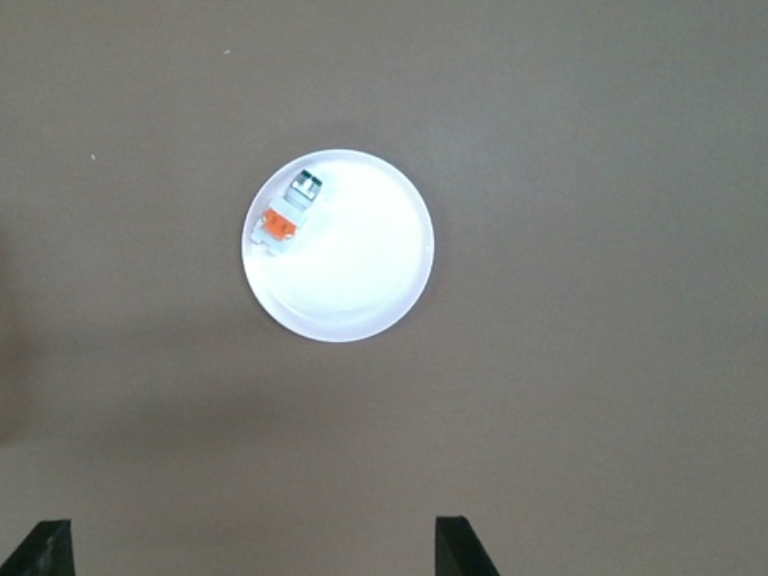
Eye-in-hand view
Can you tell how far the white plate is from the camera (cm)? Number only.
Answer: 60.6
Is the white plate small enough across to fit a 8 cm opening?
Answer: Nope
